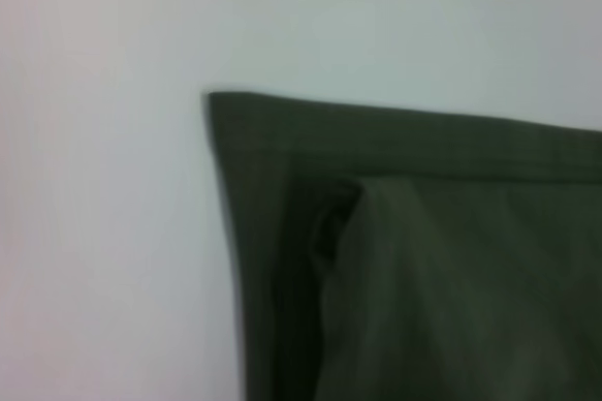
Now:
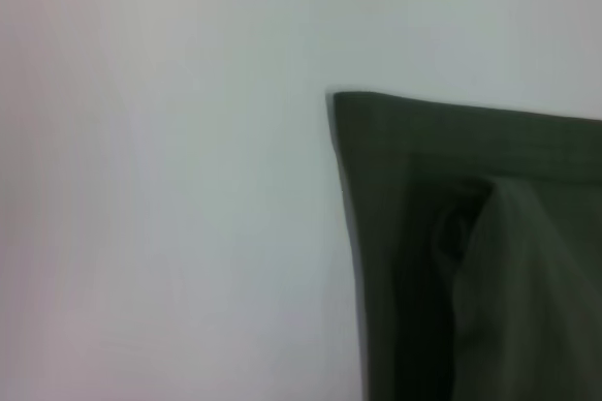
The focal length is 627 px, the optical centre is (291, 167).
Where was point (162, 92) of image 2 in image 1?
[24, 93]
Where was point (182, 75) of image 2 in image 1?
[46, 75]
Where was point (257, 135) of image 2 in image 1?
[131, 137]
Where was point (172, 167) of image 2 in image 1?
[36, 172]
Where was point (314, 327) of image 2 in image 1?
[192, 331]
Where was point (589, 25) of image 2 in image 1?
[477, 21]
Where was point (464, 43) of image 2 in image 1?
[352, 40]
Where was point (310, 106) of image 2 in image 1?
[190, 106]
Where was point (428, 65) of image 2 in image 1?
[314, 62]
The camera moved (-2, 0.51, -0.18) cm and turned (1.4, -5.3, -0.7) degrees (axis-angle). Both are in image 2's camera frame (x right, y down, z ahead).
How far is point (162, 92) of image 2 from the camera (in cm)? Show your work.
In image 1: (24, 93)
Lens distortion: small
Without the rotation = (24, 93) rotated by (-1.4, 5.3, 0.7) degrees = (91, 108)
Disparity in x = 91 - 162 = -71 px
Pixels from centre = 91 - 291 = -200 px
Depth = (focal length × move right - pixels from centre × move ahead) / disparity = (627 × (-2) - (-200) × (-0.18)) / (-71) = (-1254 - 36) / (-71) = -1290 / (-71) = 18.2 cm
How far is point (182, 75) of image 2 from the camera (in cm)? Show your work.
In image 1: (46, 75)
Lens distortion: small
Without the rotation = (46, 75) rotated by (-1.4, 5.3, 0.7) degrees = (112, 91)
Disparity in x = 112 - 182 = -70 px
Pixels from centre = 112 - 291 = -179 px
Depth = (focal length × move right - pixels from centre × move ahead) / disparity = (627 × (-2) - (-179) × (-0.18)) / (-70) = (-1254 - 32.22) / (-70) = -1286.22 / (-70) = 18.4 cm
